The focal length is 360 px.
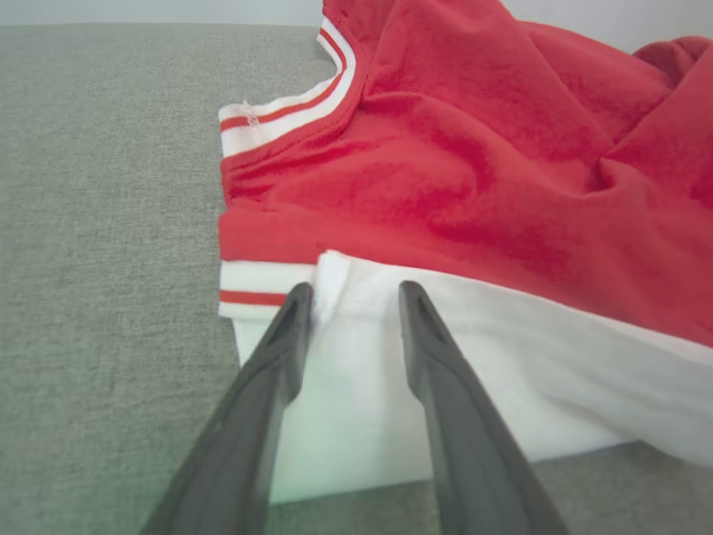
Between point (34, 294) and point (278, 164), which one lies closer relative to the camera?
point (34, 294)

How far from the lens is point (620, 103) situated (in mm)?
184

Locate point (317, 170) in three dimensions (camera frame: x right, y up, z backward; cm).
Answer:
(-1.6, 4.0, -15.0)

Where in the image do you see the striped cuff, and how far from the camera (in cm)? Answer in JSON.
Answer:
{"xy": [255, 287], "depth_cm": 12.1}

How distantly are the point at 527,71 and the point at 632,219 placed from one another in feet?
0.294

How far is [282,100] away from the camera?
0.188 m

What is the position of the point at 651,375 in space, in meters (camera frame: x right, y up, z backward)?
(0.088, -0.032, -0.104)

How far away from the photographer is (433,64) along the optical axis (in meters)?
0.190

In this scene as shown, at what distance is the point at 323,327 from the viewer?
11.4 centimetres

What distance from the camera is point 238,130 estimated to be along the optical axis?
164mm

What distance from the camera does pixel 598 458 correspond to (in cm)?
10.9

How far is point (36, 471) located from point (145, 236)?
0.079m

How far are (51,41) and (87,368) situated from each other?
0.255m

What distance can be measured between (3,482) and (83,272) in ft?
0.213

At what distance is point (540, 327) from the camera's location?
0.383 feet

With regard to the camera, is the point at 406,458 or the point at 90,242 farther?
the point at 90,242

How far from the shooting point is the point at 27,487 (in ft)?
0.276

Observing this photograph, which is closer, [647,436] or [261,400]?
[261,400]
